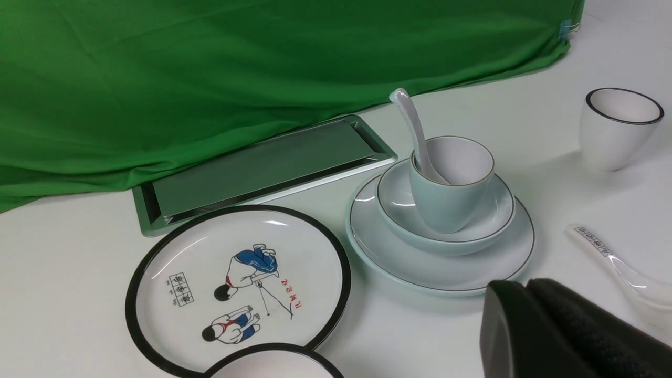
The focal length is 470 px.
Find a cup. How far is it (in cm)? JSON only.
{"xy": [621, 113], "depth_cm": 53.2}
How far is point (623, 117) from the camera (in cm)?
52.9
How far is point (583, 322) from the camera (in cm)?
9.6
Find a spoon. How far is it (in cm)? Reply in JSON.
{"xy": [400, 97], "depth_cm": 40.3}
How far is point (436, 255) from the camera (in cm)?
44.2
